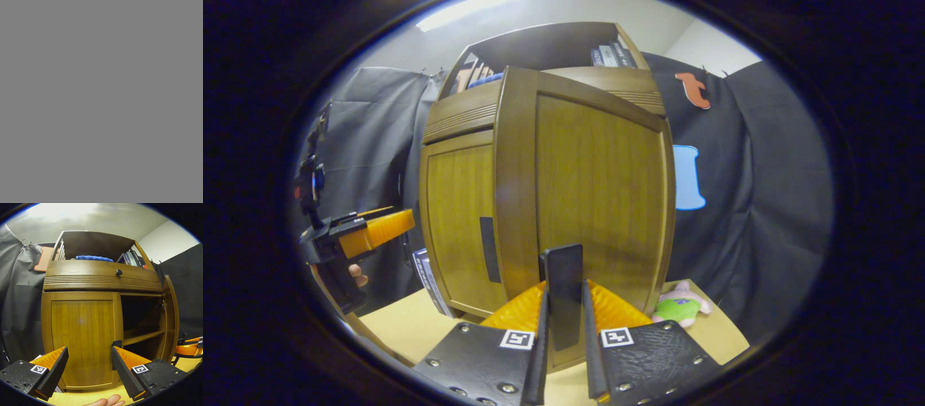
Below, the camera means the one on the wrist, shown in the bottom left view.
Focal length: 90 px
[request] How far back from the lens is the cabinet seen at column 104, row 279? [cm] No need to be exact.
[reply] ~19 centimetres.
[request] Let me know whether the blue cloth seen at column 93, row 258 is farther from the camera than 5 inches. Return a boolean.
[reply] True
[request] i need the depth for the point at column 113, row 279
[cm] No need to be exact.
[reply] ~19 centimetres.
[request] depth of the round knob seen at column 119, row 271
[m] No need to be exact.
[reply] ~0.19 metres.
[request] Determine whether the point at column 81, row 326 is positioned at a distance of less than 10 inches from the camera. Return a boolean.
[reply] True
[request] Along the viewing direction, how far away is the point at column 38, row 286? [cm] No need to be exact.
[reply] ~51 centimetres.
